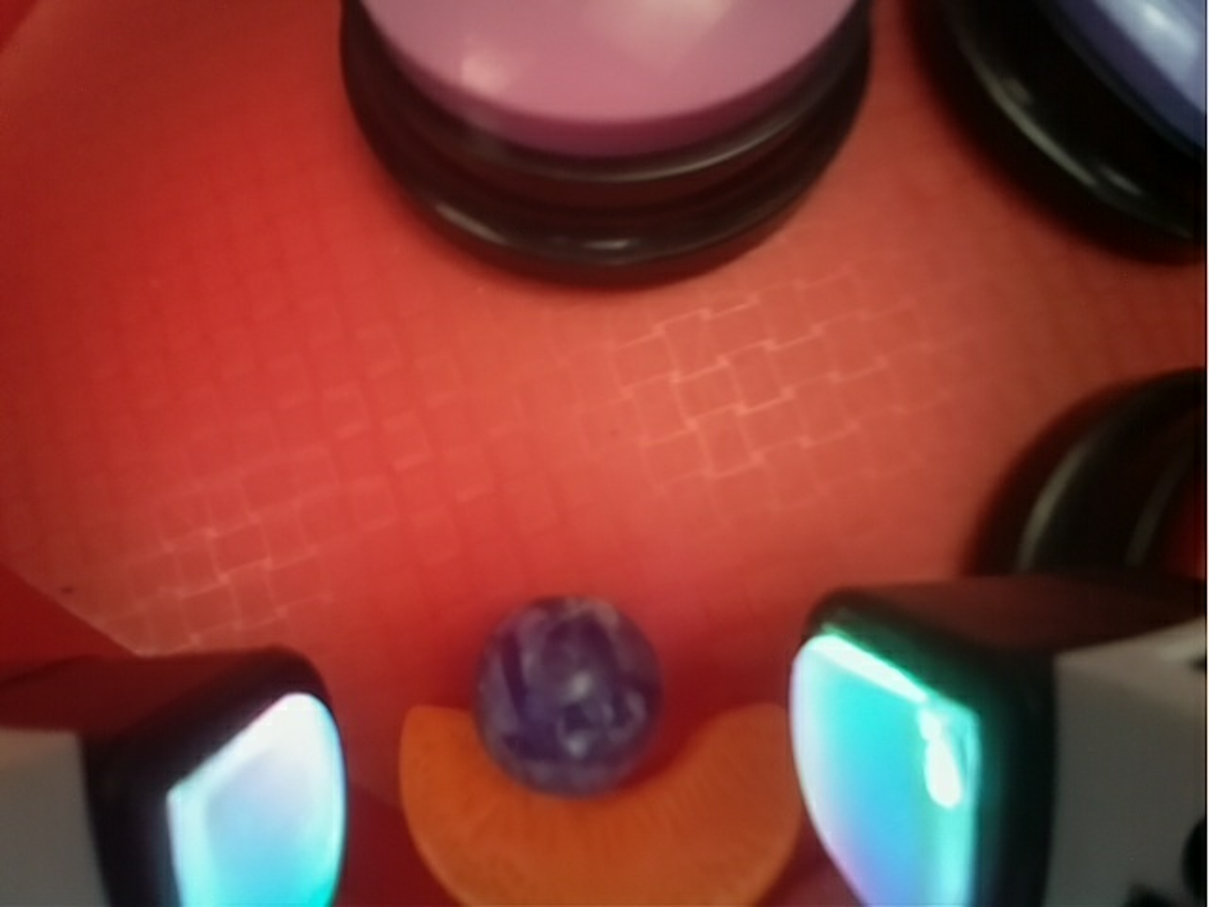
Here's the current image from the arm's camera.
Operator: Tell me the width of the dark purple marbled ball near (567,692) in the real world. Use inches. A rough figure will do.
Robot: 1
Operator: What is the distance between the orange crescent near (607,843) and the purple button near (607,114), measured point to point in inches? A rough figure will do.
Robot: 4
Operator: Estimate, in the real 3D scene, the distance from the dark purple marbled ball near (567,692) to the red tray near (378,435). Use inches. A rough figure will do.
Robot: 2
